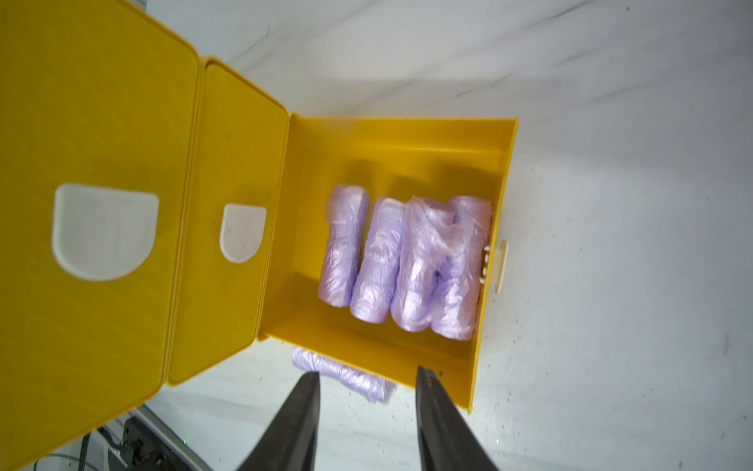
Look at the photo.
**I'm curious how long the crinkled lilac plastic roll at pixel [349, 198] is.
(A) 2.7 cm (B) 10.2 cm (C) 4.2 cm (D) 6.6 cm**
(B) 10.2 cm

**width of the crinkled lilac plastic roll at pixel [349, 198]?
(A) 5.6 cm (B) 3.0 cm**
(B) 3.0 cm

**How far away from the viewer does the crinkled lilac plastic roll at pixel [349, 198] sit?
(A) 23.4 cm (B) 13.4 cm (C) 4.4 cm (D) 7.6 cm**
(A) 23.4 cm

